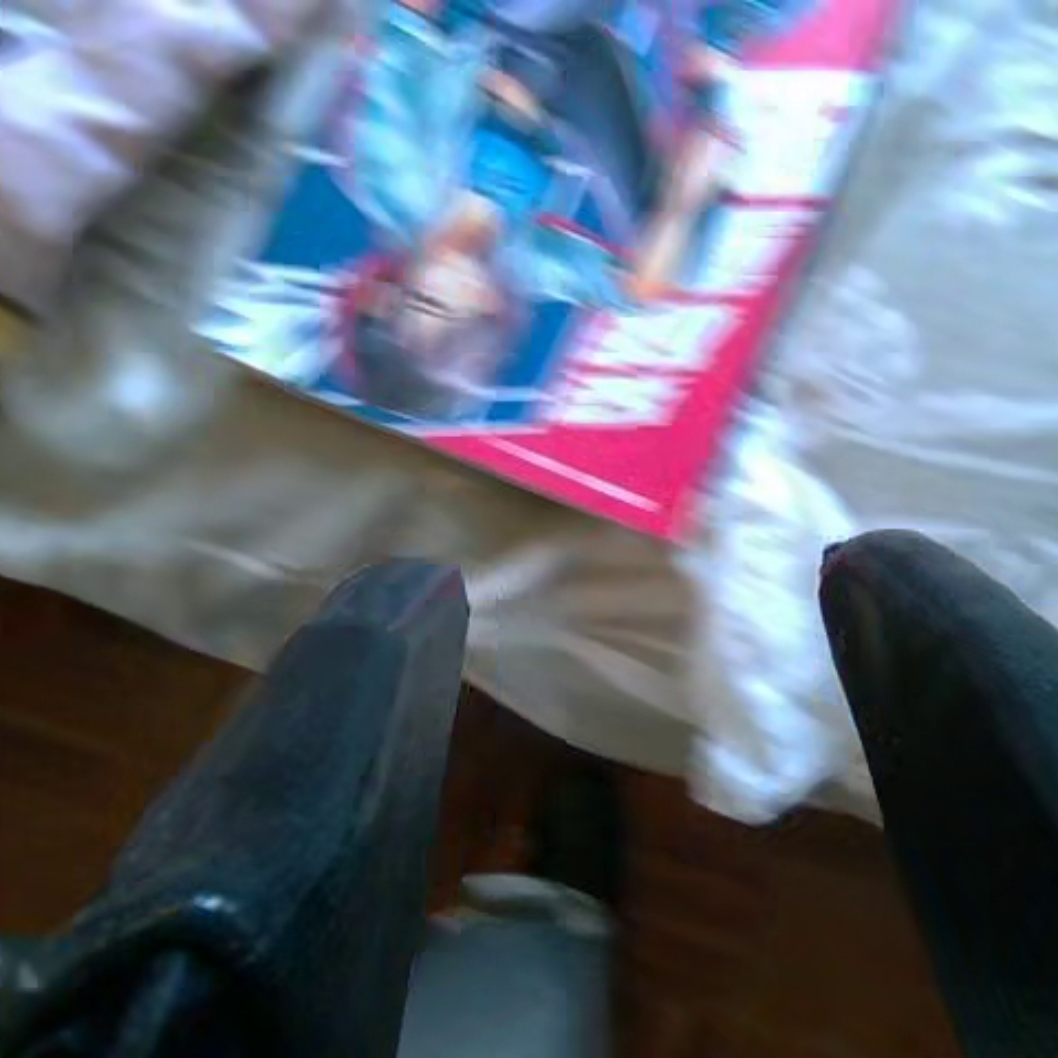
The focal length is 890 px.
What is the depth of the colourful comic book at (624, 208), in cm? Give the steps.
Actual size: about 14.4 cm
Opposite edges: (341, 87), (794, 281)
Size in the image = sqrt((794 - 341)^2 + (281 - 87)^2) = 493 px
Distance = focal length * actual size / size in the image = 890 * 14.4 / 493 = 26.0 cm
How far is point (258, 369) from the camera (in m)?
0.256
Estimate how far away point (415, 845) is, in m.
0.079
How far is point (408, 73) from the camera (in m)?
0.258
